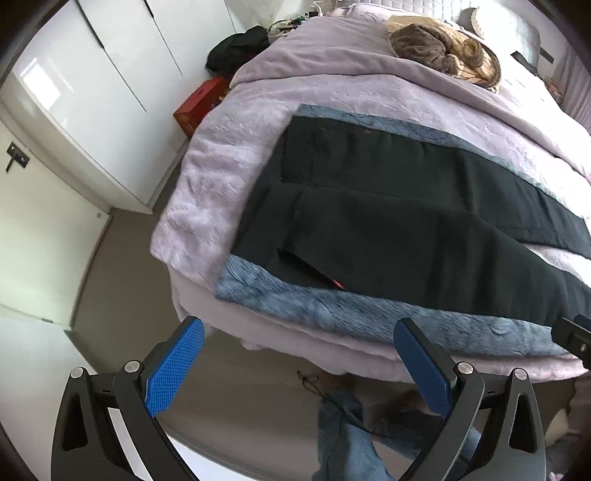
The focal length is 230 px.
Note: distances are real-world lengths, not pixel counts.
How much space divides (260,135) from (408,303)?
34.6 cm

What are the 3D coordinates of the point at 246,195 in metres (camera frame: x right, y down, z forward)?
(-0.070, -0.076, 0.319)

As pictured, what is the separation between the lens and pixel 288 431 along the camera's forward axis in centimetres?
66.4

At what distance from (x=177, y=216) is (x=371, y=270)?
0.294 m

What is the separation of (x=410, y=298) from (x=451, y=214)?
0.116 m

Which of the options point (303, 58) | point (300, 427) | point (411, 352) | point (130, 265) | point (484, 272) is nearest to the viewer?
point (411, 352)

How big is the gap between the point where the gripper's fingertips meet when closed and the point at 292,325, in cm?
13.6

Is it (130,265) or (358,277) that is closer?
(358,277)

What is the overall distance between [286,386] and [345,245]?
0.709 meters

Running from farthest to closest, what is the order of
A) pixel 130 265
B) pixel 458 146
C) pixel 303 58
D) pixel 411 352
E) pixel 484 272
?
pixel 130 265
pixel 303 58
pixel 458 146
pixel 484 272
pixel 411 352

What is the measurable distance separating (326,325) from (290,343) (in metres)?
0.066

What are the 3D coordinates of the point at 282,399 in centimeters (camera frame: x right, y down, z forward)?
(-4.8, 56.5, 71.7)

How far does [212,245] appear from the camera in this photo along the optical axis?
297 millimetres

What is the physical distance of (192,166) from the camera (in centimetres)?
37.3

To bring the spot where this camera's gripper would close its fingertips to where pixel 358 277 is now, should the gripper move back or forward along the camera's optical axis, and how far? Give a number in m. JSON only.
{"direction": "forward", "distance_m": 0.112}

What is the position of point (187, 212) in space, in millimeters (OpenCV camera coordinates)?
(-169, -56, 326)

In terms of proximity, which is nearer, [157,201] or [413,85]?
[413,85]

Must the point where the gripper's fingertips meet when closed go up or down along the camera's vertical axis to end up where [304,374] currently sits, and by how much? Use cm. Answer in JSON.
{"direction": "down", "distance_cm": 42.7}

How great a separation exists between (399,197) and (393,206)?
1.37 inches

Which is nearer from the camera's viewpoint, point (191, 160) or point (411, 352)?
point (411, 352)

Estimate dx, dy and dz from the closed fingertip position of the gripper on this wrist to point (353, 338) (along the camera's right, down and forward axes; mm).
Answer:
(67, 67, 108)

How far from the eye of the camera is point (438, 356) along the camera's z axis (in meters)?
0.069

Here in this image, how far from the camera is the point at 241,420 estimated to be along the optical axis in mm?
697

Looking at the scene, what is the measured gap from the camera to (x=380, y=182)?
0.292 metres

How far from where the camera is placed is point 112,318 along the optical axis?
93.5cm

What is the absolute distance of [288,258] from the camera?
0.879 ft

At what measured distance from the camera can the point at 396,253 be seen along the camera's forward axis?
0.241m
